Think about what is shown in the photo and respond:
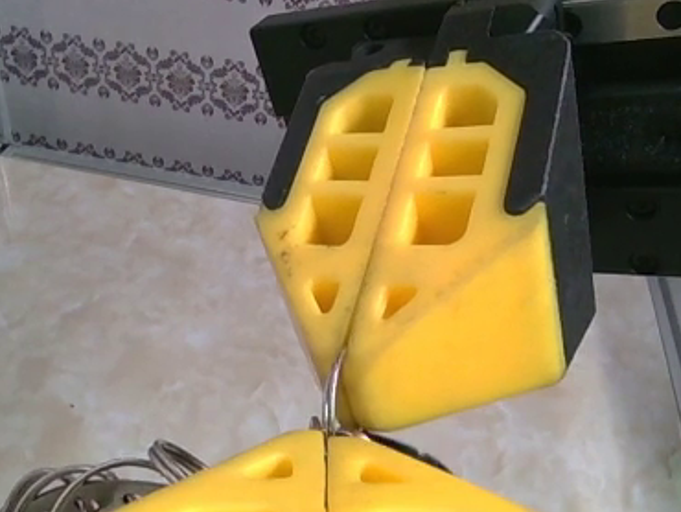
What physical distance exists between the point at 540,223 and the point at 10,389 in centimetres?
50.9

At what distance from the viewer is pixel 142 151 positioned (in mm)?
823

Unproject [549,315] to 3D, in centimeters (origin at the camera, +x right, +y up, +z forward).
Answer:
(3.2, -0.9, 11.4)

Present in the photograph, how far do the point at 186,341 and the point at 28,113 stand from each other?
1.352ft

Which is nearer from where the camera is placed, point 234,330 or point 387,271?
point 387,271

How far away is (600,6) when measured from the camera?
14.5cm

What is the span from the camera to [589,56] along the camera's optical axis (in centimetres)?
15.2

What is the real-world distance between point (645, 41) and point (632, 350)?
1.702 feet

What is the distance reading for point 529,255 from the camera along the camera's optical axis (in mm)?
107

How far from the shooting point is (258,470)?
3.25 inches

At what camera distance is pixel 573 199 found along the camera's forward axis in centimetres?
12.4

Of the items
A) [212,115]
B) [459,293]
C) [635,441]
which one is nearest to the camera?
[459,293]

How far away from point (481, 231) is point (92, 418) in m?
0.465

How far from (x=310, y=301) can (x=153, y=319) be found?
502 mm

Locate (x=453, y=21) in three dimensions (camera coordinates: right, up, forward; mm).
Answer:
(22, 45, 138)

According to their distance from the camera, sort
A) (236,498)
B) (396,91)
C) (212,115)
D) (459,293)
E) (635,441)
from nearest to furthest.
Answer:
(236,498)
(459,293)
(396,91)
(635,441)
(212,115)

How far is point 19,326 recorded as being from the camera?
0.572 m

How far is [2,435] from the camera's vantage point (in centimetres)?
49.6

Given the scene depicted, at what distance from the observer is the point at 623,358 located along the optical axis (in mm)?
607

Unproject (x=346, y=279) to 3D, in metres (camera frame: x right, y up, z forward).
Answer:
(0.001, -0.003, 0.113)

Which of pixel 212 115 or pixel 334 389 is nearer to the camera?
pixel 334 389

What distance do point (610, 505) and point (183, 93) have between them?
0.557m
